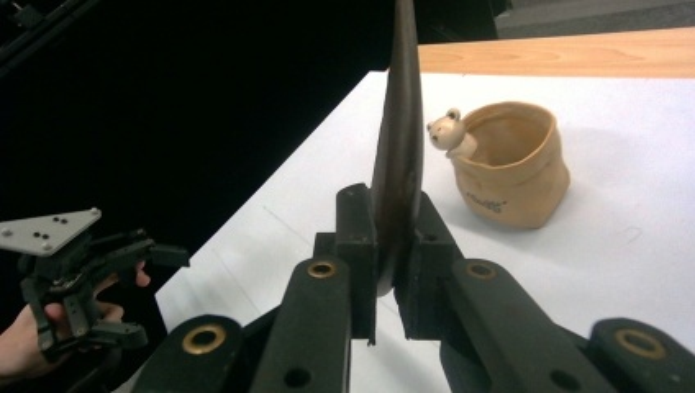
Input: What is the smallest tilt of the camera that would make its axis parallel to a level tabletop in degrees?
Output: 37°
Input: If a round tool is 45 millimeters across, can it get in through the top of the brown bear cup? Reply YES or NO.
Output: YES
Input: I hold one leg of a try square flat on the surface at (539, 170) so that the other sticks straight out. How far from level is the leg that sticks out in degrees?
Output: 1°
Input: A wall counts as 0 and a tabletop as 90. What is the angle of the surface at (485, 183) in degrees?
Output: 2°
